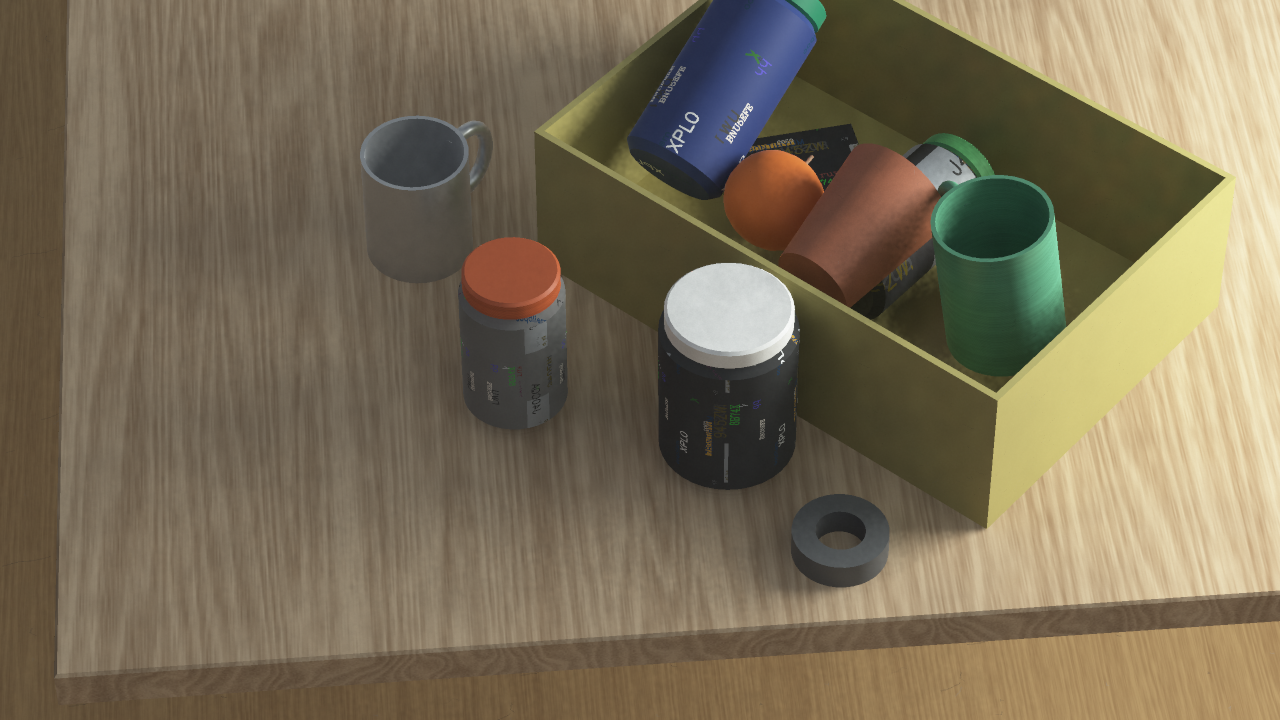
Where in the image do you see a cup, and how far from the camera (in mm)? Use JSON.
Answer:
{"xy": [863, 224], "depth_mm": 2595}

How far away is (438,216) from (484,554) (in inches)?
10.09

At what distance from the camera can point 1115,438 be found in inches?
103.98

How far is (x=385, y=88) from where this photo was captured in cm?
287.8

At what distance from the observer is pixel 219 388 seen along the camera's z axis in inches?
105.35

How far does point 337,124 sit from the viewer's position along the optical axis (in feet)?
9.357

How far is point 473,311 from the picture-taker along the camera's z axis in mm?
2582

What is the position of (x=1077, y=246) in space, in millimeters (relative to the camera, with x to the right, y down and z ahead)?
(298, -77, 2760)

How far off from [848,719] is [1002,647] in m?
0.149

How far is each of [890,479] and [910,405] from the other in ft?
0.236

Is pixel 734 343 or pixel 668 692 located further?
pixel 668 692

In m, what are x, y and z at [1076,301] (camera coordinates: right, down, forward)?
(0.294, -0.039, 2.724)

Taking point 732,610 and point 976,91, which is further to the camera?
point 976,91

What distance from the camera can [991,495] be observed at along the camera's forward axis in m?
2.566

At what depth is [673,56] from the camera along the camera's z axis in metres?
2.760

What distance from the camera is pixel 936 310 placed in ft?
8.919

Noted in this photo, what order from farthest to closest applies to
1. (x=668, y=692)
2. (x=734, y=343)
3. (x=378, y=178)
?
1. (x=668, y=692)
2. (x=378, y=178)
3. (x=734, y=343)
